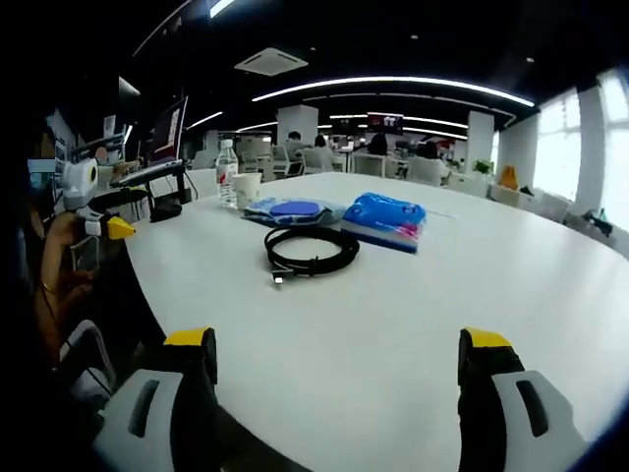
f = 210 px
Prompt: Hey, which is nearer the camera, the spot at [455, 123] or the spot at [224, 239]? Answer in a sentence.
Response: In the comparison between the spot at [455, 123] and the spot at [224, 239], the closer to the camera is the spot at [224, 239].

Prompt: Roughly how far is the spot at [455, 123] from the spot at [447, 256] in the actual scene? Answer in a sentence.
Response: Taking depth into account, the spot at [455, 123] and the spot at [447, 256] are 588.8 cm apart.

Prompt: How far off is the spot at [224, 239] from the spot at [247, 324]? Answer in a sentence.
Response: The distance separating the spot at [247, 324] and the spot at [224, 239] is roughly 20.8 cm.

Prompt: Is the spot at [479, 142] more than 200 cm from where the picture was taken? Write 1 for yes and 0 for no.
Response: 1

Prompt: From where the camera stands, is the spot at [202, 306] or the spot at [338, 166] closer? Answer in a sentence.
Response: In this photo, of the spot at [202, 306] and the spot at [338, 166], the one closer to the camera is the spot at [202, 306].

